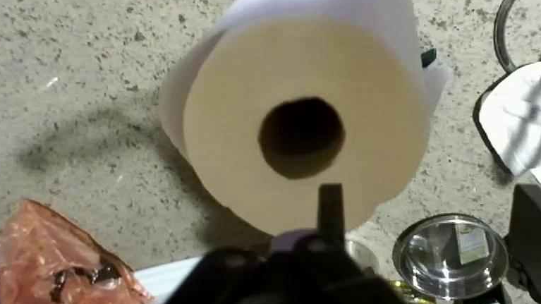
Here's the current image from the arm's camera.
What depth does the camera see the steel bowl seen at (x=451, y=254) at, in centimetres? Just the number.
64.3
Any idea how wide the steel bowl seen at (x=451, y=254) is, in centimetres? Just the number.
13.7
